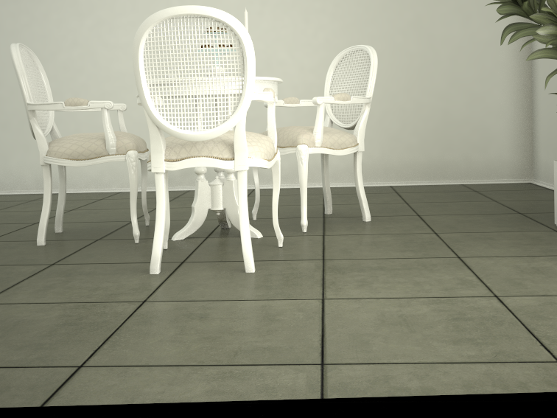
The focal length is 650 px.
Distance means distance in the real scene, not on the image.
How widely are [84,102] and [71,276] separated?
0.98 metres

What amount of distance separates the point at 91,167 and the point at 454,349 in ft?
15.6

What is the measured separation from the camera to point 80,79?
5819 millimetres

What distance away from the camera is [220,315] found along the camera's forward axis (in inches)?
83.4

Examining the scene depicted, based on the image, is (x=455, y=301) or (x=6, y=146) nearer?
(x=455, y=301)

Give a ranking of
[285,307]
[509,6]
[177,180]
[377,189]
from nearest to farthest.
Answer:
[285,307]
[509,6]
[377,189]
[177,180]

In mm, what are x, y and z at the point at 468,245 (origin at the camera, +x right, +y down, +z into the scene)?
(896, 169, 3072)

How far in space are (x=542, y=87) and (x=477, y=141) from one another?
71 cm

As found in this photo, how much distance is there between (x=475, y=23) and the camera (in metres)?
5.50

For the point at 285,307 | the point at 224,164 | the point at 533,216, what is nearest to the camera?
the point at 285,307

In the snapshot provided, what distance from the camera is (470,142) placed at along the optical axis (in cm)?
565

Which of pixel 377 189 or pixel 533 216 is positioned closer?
pixel 533 216

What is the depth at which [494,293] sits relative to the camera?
2259mm

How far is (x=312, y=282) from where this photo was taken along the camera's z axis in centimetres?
248

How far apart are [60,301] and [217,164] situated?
2.56ft

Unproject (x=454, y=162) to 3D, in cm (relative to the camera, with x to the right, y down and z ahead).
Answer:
(156, -41, 568)

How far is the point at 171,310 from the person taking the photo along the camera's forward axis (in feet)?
7.17

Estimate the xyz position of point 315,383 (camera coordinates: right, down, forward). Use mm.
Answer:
(87, 404, 1563)

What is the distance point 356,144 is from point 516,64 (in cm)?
258

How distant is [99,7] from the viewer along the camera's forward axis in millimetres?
5715

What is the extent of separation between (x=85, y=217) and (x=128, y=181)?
5.21 ft

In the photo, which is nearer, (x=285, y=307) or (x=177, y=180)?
(x=285, y=307)

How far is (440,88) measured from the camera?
5.60 m
